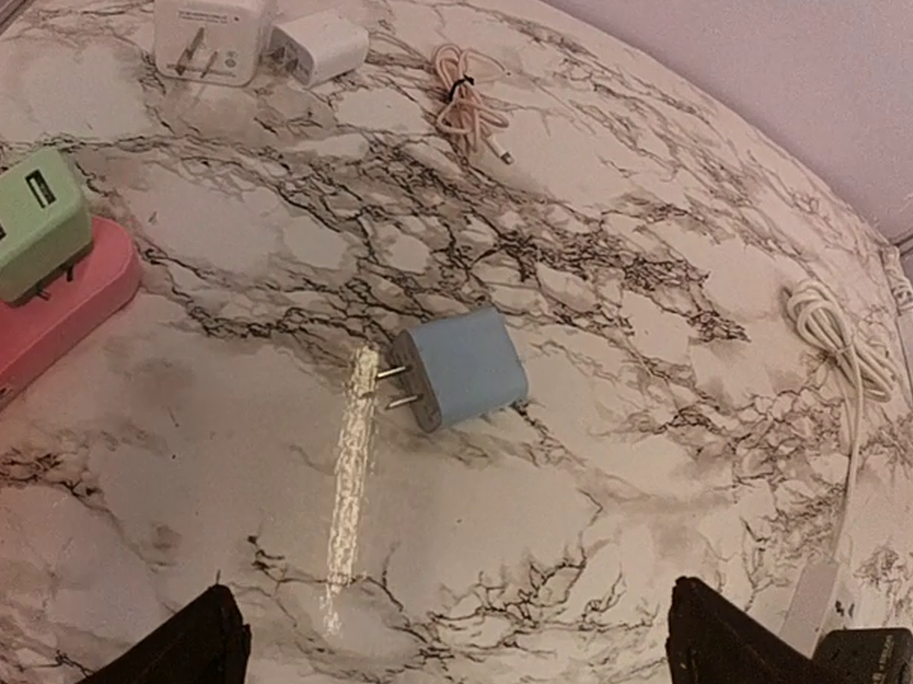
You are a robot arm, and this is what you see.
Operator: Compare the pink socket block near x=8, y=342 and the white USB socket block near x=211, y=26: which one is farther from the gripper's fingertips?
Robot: the white USB socket block
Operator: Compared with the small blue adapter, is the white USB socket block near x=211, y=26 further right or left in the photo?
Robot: left
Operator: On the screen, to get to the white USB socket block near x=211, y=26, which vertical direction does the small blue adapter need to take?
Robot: up
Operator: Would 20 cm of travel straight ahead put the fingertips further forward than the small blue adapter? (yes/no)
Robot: yes
